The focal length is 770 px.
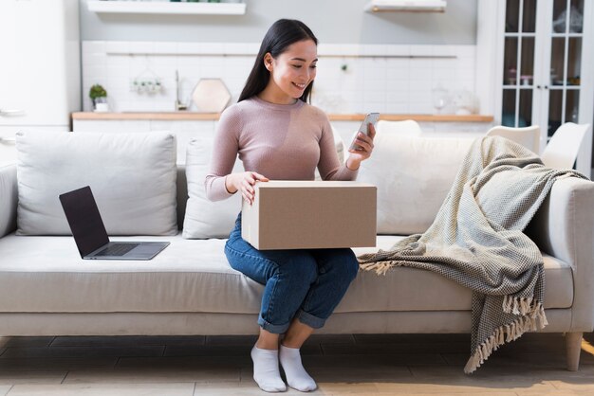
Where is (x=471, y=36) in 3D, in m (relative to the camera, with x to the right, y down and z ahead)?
(1.43, -1.32, 6.27)

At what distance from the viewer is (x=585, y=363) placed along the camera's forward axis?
2.70 meters

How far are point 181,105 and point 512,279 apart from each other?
13.2 ft

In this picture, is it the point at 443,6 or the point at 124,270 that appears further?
the point at 443,6

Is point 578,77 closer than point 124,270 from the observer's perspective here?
No

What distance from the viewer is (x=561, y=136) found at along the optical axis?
345 cm

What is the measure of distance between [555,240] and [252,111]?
111cm

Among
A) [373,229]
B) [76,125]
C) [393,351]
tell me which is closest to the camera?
[373,229]

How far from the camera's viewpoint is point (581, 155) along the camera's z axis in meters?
5.84

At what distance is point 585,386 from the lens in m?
2.48

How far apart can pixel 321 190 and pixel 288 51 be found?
0.50 metres

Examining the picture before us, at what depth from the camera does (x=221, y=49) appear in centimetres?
610

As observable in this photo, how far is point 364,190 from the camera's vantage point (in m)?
2.26

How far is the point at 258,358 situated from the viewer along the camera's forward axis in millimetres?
2418

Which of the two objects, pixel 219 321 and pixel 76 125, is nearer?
pixel 219 321

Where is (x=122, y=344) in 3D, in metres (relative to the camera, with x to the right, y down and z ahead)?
(-0.65, 0.55, 2.87)

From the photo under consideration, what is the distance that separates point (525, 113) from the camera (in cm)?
595

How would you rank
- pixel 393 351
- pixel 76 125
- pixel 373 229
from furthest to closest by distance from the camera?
pixel 76 125
pixel 393 351
pixel 373 229

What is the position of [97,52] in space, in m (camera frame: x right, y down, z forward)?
(-1.57, -1.14, 6.02)

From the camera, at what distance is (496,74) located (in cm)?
589

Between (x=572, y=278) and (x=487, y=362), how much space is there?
43 cm

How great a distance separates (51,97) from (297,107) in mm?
3477

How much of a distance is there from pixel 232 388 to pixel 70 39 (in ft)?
13.2
